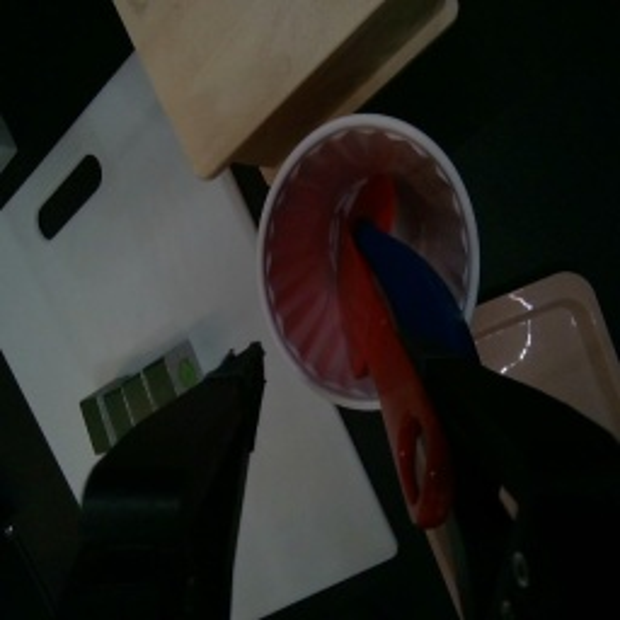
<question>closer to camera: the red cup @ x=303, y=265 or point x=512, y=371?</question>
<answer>The red cup @ x=303, y=265</answer>
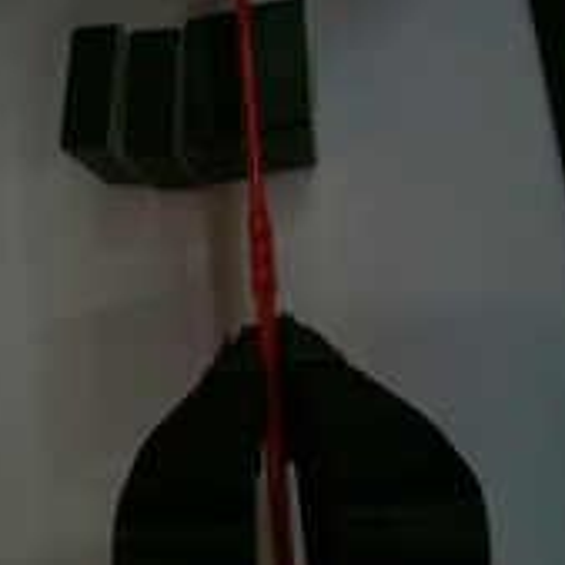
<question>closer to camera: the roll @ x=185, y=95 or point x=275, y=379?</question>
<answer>Point x=275, y=379</answer>
